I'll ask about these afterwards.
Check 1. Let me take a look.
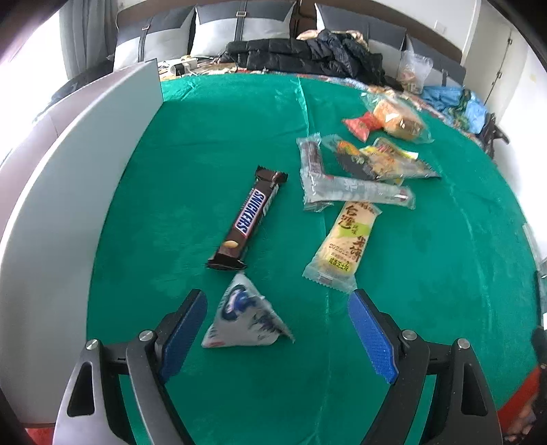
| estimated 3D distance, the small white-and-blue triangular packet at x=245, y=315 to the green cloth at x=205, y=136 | 23 cm |
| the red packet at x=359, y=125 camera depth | 25 cm |
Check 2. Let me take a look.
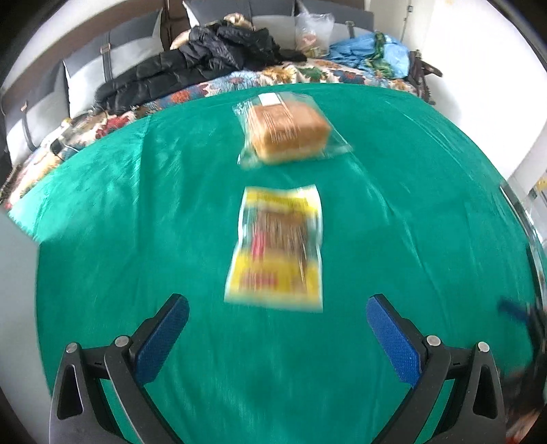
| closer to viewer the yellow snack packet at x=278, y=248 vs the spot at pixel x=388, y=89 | The yellow snack packet at x=278, y=248 |
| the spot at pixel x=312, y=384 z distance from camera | 11 cm |
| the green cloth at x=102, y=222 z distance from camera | 17 cm |
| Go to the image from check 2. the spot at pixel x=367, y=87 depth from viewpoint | 39 cm |
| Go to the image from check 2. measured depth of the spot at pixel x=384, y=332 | 8 cm |
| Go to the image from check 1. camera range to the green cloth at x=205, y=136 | 25 cm |
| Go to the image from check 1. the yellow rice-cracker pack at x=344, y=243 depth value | 16 cm |
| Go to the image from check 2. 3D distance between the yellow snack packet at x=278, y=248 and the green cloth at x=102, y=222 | 19 cm |
